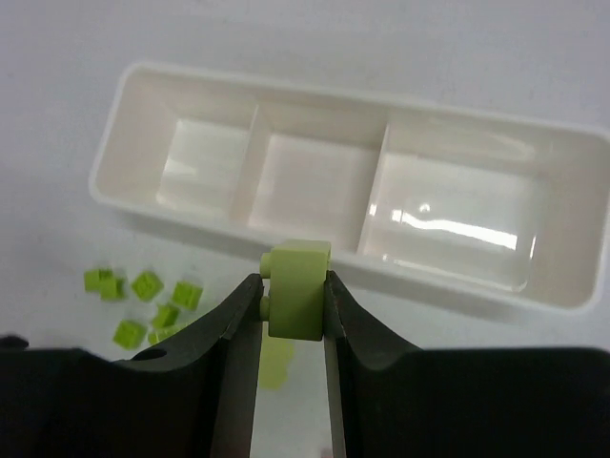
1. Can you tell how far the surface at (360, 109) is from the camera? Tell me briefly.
221 millimetres.
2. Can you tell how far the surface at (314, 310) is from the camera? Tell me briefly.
131 millimetres.
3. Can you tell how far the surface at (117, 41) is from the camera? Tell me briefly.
326 millimetres.
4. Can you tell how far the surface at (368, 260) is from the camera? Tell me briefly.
199 millimetres.
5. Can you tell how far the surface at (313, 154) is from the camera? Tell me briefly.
273 millimetres.
